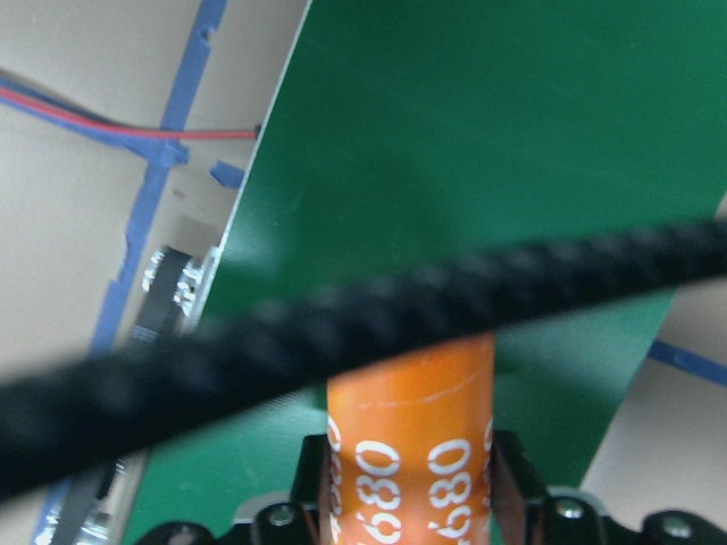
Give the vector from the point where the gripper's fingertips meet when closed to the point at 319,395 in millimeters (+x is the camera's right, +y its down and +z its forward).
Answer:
(-29, -16, 21)

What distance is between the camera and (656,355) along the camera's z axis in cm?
26.3

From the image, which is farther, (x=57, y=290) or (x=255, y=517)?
(x=57, y=290)

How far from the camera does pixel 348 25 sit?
0.530 ft

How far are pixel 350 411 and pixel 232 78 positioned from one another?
0.160m

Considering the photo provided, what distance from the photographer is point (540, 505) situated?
0.122m

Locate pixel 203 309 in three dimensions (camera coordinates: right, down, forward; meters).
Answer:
(-0.054, 0.012, 0.175)

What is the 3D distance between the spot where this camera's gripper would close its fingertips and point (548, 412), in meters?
0.059

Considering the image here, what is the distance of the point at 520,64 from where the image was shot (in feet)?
0.545

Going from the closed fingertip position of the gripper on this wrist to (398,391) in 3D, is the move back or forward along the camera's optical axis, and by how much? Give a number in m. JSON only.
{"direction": "back", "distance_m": 0.027}

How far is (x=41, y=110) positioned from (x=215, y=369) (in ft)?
0.579

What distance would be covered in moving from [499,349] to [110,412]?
0.123 m

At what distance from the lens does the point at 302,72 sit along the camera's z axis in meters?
0.163

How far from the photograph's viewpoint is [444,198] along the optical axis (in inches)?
6.78

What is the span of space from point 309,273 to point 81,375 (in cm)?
7.7

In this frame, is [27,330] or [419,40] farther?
[27,330]

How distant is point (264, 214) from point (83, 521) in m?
0.132

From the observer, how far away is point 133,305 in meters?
0.246

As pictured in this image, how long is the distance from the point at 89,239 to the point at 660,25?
0.239m

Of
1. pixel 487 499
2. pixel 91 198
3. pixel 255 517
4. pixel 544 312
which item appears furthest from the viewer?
pixel 91 198

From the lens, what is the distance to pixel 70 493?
0.193 m

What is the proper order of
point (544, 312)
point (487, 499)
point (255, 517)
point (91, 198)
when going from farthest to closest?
point (91, 198) > point (544, 312) > point (487, 499) > point (255, 517)

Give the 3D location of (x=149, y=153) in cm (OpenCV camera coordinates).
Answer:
(-9.6, -5.3, 23.3)

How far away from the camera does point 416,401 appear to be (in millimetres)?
134

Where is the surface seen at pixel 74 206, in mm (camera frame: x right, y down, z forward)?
(-131, -31, 236)

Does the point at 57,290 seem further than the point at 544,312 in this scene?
Yes

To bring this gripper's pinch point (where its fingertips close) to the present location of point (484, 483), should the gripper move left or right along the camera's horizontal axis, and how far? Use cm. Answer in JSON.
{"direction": "right", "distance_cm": 2.0}
